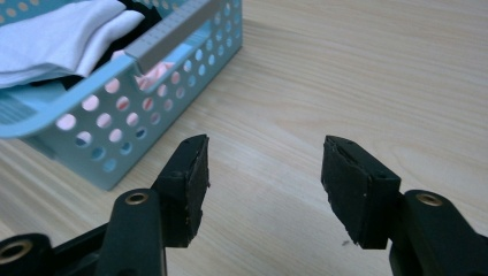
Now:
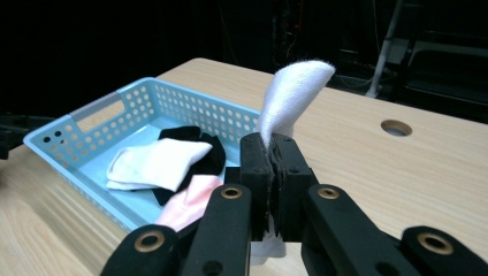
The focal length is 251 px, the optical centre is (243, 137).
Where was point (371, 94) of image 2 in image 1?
out of view
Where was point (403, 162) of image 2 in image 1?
[411, 27]
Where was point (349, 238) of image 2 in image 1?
on the gripper
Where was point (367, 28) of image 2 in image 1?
out of view
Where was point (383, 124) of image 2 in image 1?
out of view
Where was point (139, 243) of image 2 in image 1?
on the gripper
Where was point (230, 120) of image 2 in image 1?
out of view
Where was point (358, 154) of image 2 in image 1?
[351, 22]
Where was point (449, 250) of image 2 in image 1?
on the gripper
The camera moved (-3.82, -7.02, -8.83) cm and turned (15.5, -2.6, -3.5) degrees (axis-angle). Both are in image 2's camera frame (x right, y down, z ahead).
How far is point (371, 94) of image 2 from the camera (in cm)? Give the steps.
Same point in image 1: out of view, so can't triangulate
Depth ≈ 160.7 cm
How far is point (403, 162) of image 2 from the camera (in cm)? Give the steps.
Same point in image 1: (411, 27)
Lens distortion: small
With the camera's turn undone = (411, 27) rotated by (-15.5, 2.6, 3.5) degrees = (419, 109)
Parallax in y = 109 − 162 = -53 px
Pixels from centre = 109 − 137 = -28 px
Depth = (focal length × move down − pixels from centre × move ahead) / parallax = (251 × (-7.02) − (-28) × (-8.83)) / (-53) = (-1762.02 − 247.24) / (-53) = -2009.26 / (-53) = 37.9 cm
